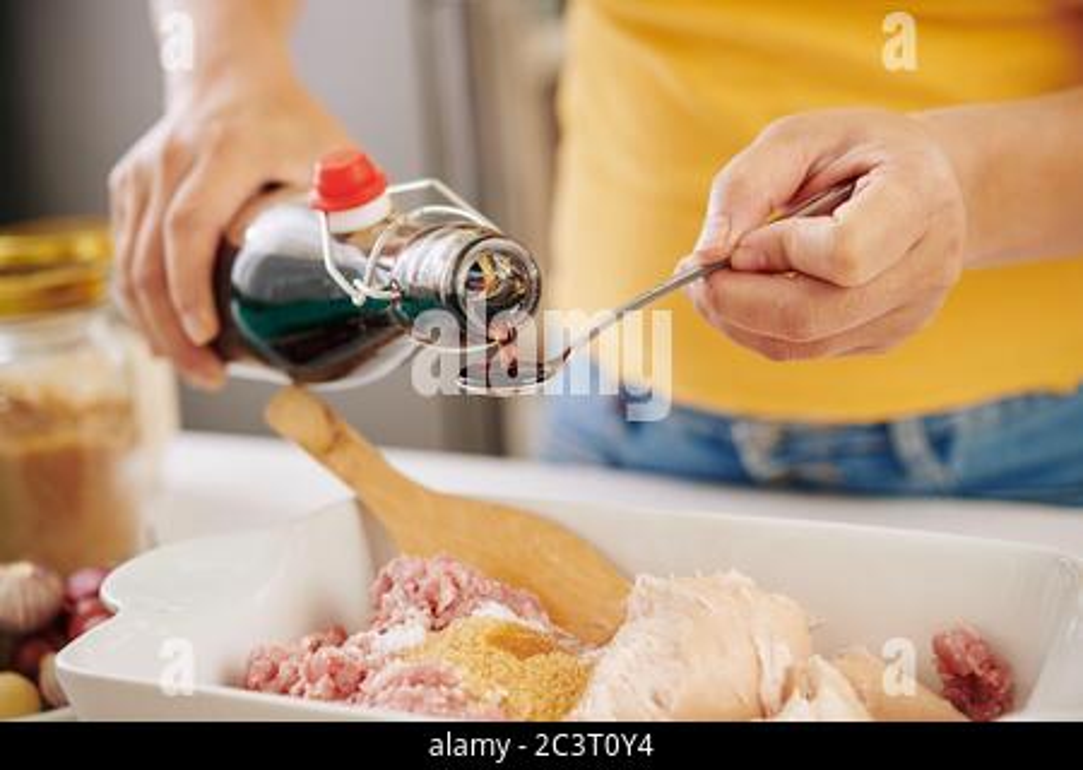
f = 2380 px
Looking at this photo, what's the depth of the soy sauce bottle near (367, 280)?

Approx. 941 millimeters

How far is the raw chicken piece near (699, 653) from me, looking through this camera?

Approx. 809 millimeters

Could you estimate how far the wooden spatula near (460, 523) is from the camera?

Approx. 950 millimeters

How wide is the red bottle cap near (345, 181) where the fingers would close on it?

Approx. 30 millimeters

